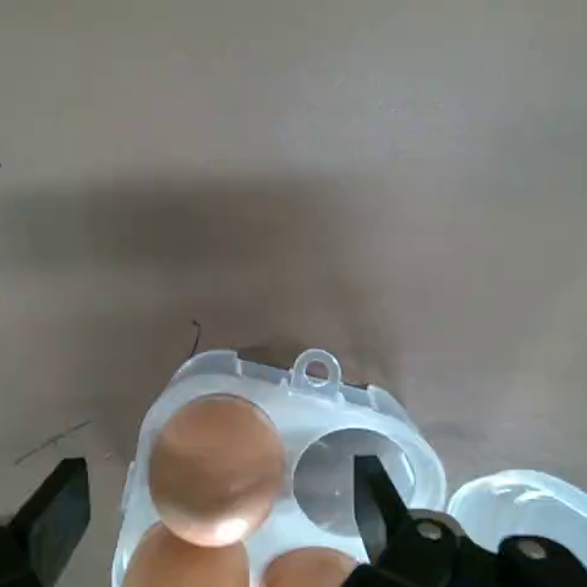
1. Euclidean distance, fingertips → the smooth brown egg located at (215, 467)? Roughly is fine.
The smooth brown egg located at (215, 467) is 0.02 m away.
